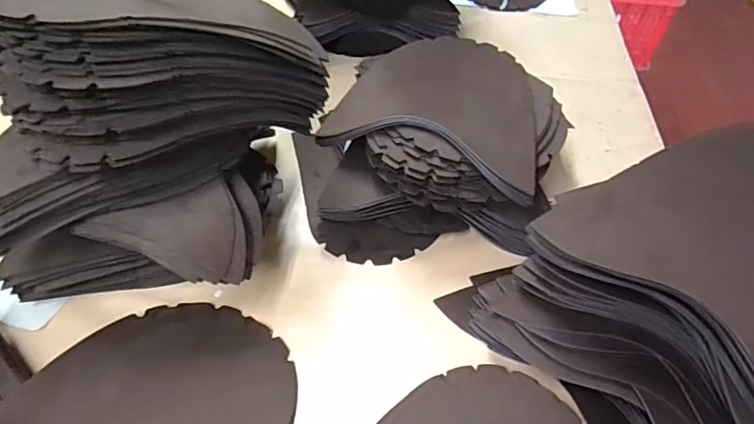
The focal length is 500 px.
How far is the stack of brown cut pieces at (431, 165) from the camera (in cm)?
58.8
